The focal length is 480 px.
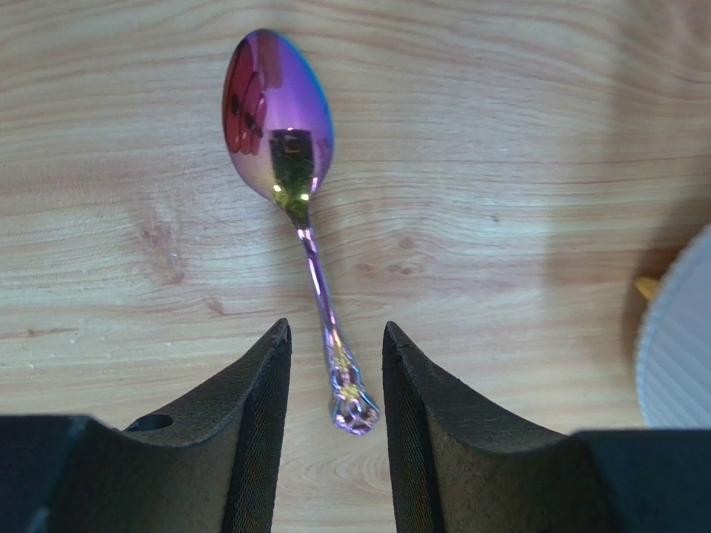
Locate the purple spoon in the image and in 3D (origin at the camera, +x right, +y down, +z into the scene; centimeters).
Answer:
[286, 167], at (-2.2, -3.1, 15.1)

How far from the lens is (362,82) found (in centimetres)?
16.0

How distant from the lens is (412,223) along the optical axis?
0.180 meters

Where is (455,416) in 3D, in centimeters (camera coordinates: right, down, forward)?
(1.6, 2.5, 7.9)

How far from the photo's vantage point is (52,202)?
0.169 metres

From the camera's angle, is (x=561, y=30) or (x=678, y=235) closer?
(x=561, y=30)

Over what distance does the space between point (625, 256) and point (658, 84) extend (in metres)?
0.063

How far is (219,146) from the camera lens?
0.165m

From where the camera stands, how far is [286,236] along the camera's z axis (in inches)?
7.05

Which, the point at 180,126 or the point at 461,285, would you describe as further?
the point at 461,285

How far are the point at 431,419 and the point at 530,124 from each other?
0.127 m

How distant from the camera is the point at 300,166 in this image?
152 mm

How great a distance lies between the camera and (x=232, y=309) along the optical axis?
190mm

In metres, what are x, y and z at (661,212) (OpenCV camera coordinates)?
(0.115, -0.020, 0.184)

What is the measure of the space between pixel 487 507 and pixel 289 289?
0.144 meters

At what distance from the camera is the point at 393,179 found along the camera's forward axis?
0.568 ft

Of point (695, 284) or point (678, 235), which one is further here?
point (678, 235)

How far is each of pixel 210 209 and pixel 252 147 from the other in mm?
36
